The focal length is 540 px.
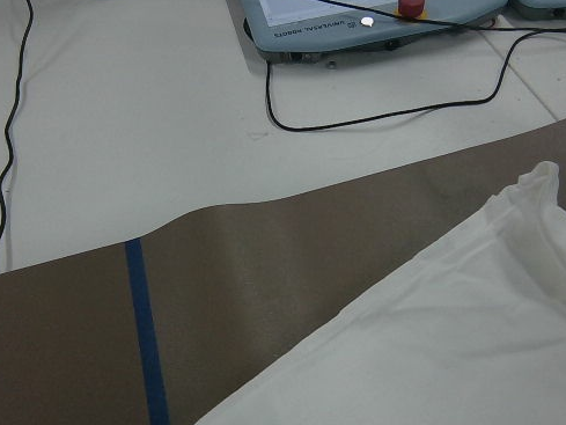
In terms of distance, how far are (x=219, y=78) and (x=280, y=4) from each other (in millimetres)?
117

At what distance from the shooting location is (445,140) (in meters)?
0.53

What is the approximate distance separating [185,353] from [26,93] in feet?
1.49

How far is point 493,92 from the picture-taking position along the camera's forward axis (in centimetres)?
56.8

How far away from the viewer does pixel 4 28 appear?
705 millimetres

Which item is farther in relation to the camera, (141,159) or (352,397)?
(141,159)

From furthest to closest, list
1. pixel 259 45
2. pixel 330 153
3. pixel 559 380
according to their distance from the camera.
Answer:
1. pixel 259 45
2. pixel 330 153
3. pixel 559 380

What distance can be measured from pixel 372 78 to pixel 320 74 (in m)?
0.06

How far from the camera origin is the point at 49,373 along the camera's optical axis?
295 millimetres

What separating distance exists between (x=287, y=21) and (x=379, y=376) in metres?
0.45

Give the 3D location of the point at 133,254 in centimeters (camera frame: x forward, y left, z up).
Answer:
(34.0, 9.3, -2.6)

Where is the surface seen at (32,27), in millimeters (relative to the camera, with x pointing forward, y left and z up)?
(701, 316, 234)

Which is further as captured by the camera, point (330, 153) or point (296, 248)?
point (330, 153)

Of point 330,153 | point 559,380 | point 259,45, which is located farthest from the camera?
point 259,45

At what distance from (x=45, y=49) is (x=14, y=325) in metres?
0.46

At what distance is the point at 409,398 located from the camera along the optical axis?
0.27 metres

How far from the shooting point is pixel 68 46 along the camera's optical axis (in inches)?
26.37

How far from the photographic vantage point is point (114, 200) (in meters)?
0.51

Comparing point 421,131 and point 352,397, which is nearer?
point 352,397

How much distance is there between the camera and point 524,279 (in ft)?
1.02

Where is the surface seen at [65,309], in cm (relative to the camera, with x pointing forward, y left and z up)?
(31.9, 12.8, -5.7)

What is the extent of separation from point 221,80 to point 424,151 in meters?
0.24

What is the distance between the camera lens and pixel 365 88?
58.6cm
